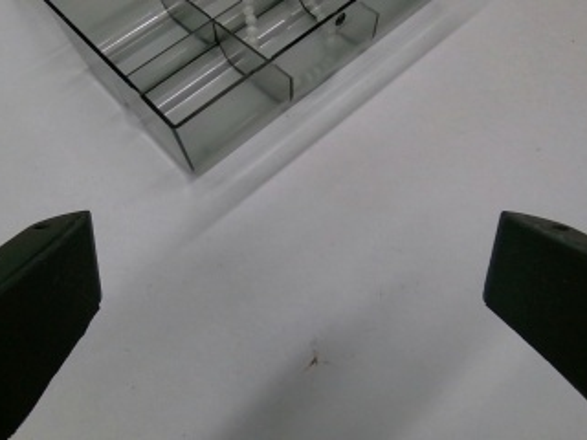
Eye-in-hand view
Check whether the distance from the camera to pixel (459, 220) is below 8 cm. no
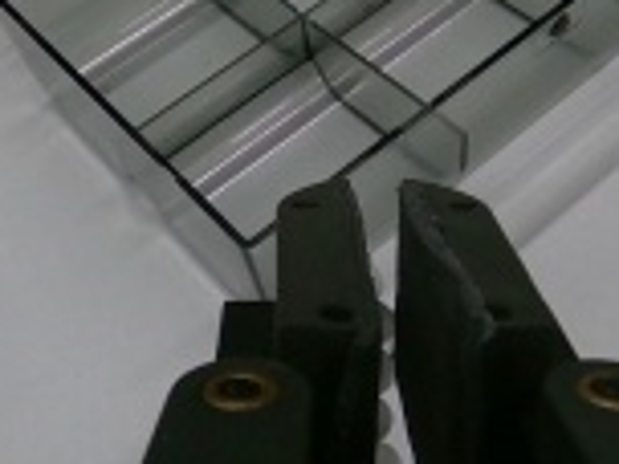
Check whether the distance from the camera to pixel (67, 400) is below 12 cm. no
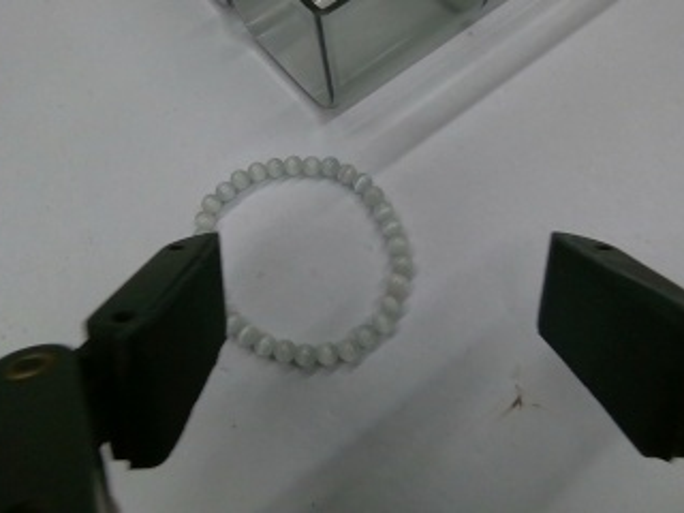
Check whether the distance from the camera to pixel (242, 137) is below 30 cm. yes
